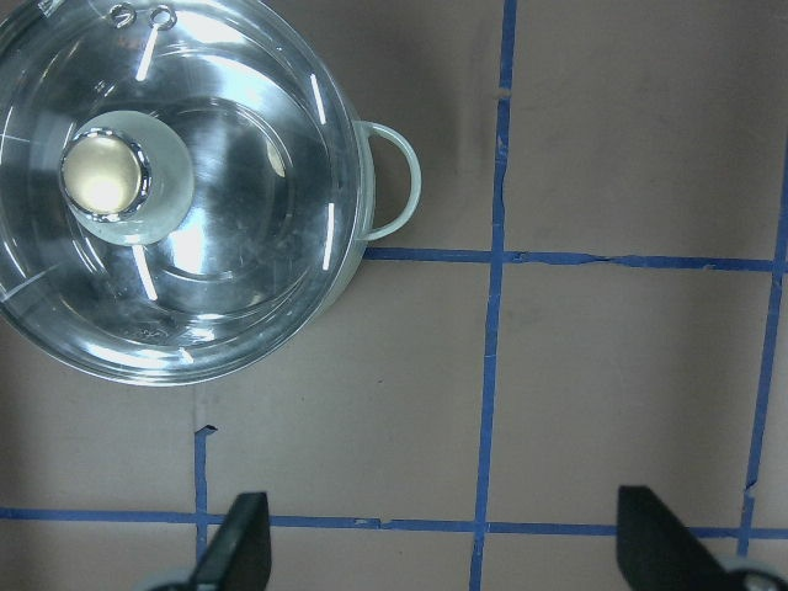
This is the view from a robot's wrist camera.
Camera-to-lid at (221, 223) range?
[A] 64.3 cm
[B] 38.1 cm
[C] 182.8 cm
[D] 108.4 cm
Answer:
B
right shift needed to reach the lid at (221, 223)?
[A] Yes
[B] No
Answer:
B
